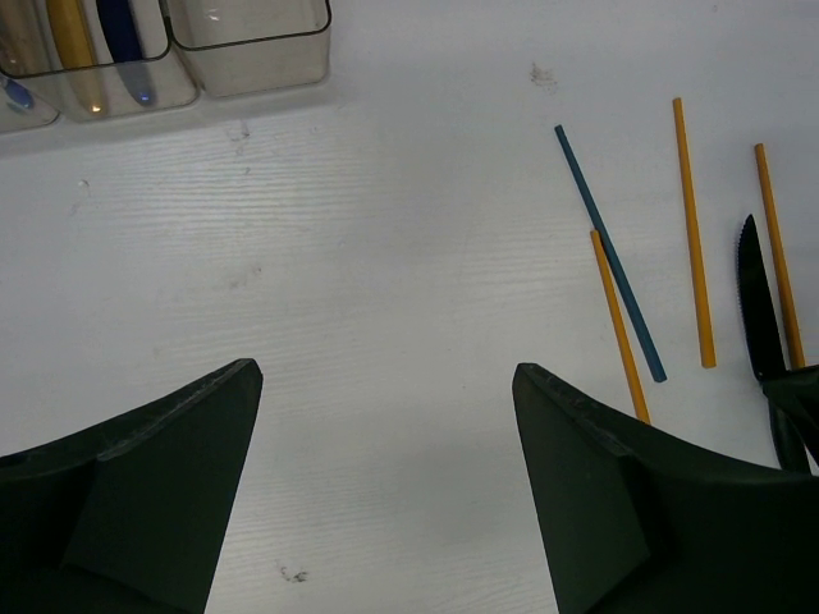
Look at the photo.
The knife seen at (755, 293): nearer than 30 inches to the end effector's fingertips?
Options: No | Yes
Yes
